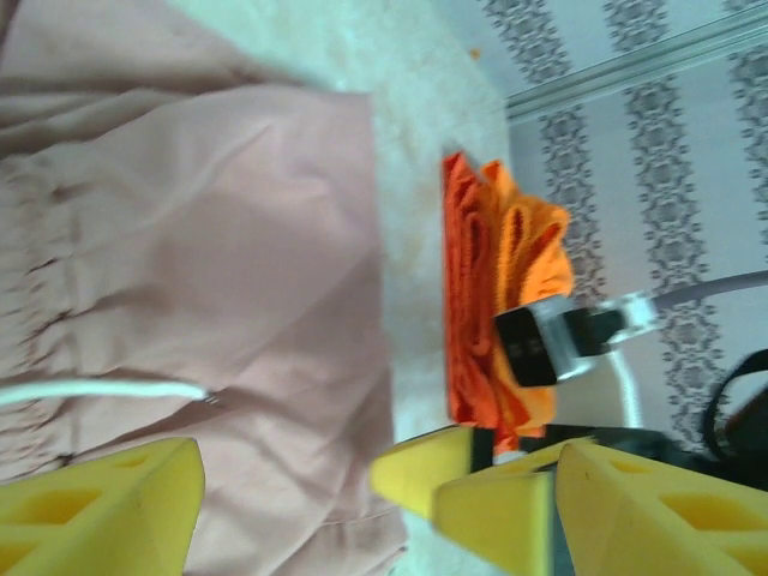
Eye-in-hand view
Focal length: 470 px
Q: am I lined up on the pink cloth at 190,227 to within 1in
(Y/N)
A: N
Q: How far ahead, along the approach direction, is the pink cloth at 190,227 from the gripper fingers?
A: About 5.2in
